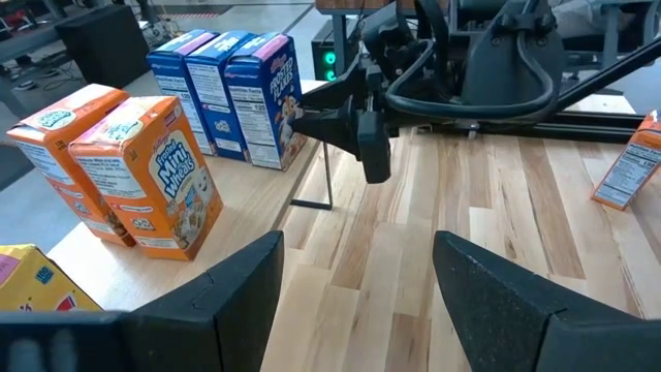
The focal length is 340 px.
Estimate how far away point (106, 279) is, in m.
0.280
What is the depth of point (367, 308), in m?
0.402
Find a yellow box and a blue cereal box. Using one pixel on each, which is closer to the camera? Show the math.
Yellow box: pixel (37, 288), depth ≈ 15.4 cm
Blue cereal box: pixel (262, 81), depth ≈ 29.8 cm
Comparison: 15.4 < 29.8
Closer: yellow box
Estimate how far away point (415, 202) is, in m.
0.526
